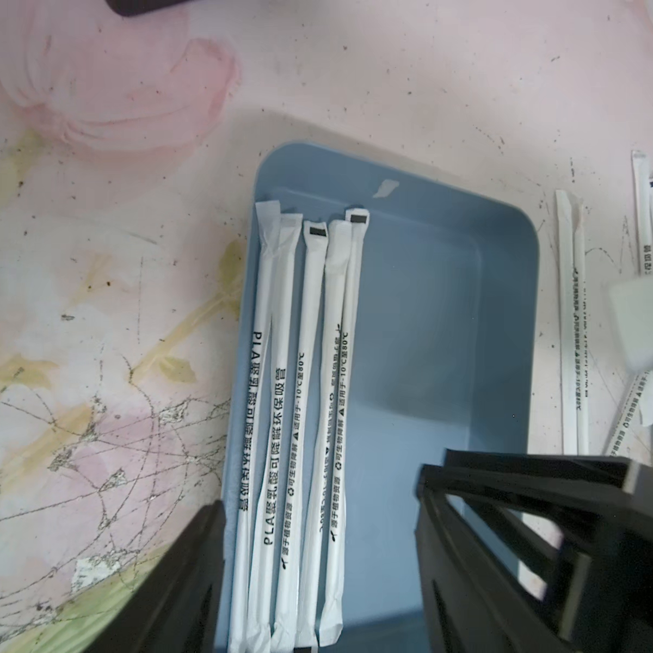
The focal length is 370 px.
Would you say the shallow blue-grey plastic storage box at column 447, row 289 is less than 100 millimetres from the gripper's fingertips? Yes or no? no
